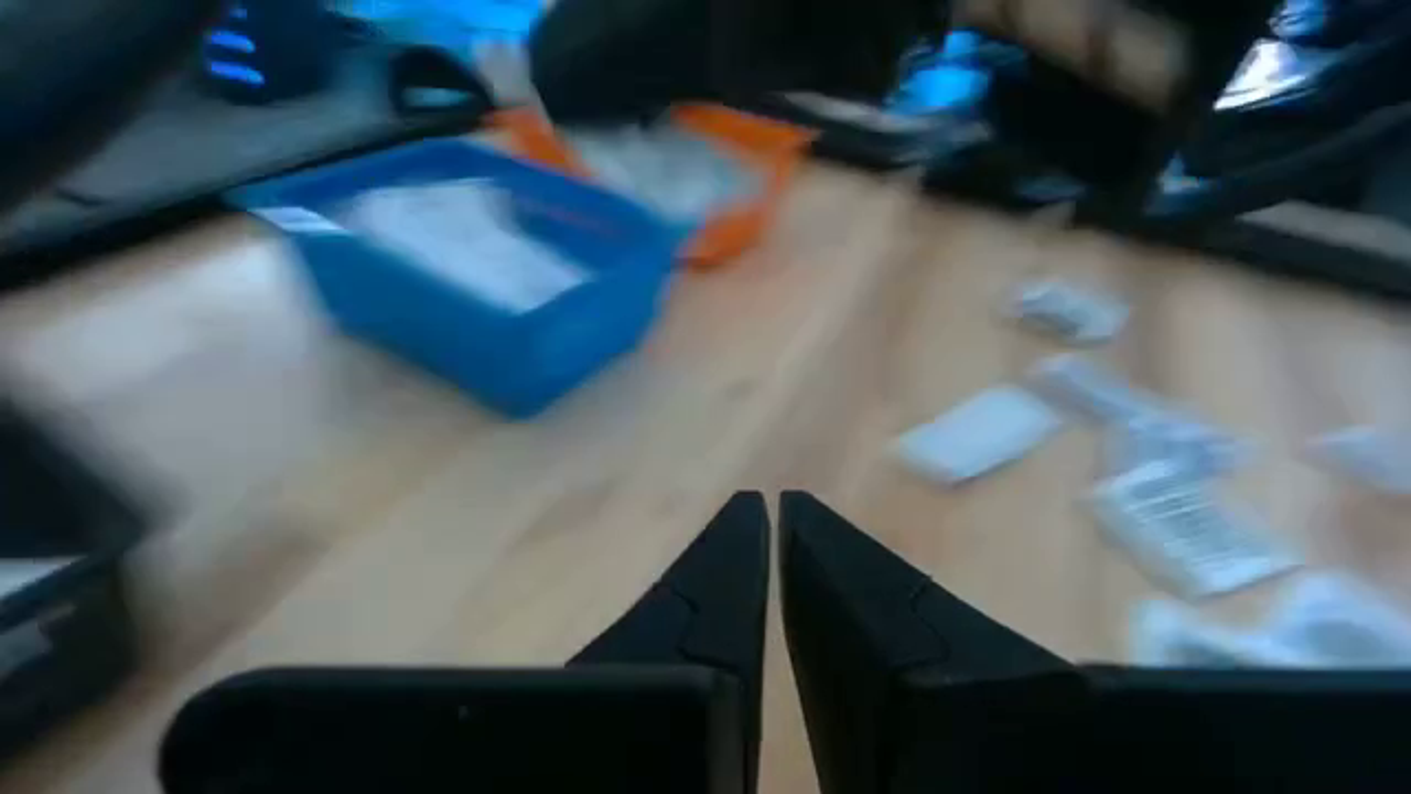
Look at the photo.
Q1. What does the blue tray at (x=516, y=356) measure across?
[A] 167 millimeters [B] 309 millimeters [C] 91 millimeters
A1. [A] 167 millimeters

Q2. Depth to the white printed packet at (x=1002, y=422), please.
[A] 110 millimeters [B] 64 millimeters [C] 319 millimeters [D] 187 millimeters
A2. [C] 319 millimeters

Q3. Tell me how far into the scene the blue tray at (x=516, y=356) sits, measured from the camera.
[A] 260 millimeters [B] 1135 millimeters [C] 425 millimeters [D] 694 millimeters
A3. [A] 260 millimeters

